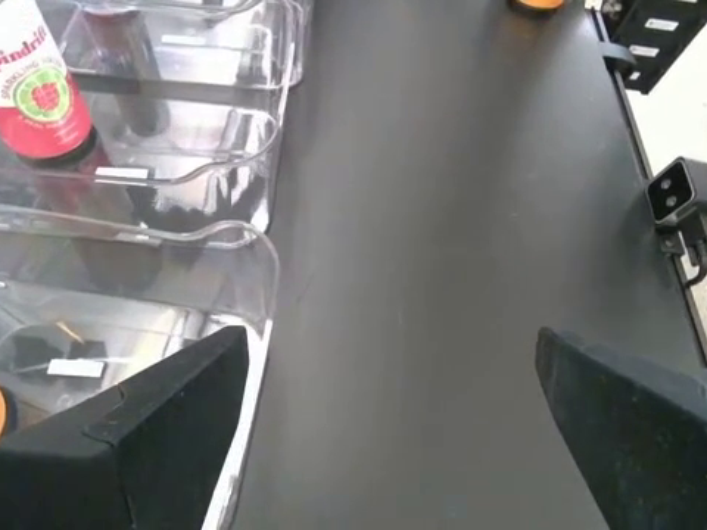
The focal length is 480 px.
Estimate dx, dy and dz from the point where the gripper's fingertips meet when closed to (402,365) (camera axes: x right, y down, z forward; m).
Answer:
(0.024, 0.050, 0.222)

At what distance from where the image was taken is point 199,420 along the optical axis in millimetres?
80

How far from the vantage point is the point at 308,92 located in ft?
1.496

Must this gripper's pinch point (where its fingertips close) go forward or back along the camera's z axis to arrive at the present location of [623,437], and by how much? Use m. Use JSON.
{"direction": "back", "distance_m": 0.030}

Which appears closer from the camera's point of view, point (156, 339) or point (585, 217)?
point (156, 339)

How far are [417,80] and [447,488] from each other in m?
0.373

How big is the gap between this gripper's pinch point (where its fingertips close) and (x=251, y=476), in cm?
22.0

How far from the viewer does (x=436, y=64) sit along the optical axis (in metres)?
0.495

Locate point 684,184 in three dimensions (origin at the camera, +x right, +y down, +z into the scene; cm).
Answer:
(27.1, -6.6, 38.8)

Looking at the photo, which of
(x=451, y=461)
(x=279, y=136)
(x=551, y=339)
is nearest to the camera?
(x=551, y=339)

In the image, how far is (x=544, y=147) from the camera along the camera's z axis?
451 mm

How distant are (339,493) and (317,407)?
0.178ft

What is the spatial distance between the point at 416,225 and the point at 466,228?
42 millimetres

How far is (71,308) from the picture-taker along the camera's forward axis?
32.7cm

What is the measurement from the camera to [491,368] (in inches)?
13.22

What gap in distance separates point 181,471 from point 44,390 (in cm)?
28.5

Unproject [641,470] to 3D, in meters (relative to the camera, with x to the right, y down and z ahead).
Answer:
(0.046, 0.033, 0.075)

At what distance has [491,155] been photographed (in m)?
0.438

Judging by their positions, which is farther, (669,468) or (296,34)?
(296,34)

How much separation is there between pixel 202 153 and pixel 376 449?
27.5 cm

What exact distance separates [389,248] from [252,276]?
0.355 feet

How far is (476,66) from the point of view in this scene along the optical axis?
499 mm

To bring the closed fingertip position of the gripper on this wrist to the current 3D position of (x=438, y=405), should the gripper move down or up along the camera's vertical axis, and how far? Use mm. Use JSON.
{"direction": "down", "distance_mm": 74}

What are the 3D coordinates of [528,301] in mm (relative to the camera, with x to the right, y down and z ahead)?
(134, 28, 366)

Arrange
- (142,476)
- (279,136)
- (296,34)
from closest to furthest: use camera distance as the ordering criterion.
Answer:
(142,476) → (279,136) → (296,34)

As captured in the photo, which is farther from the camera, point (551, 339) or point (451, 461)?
point (451, 461)

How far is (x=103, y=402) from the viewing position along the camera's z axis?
68 millimetres
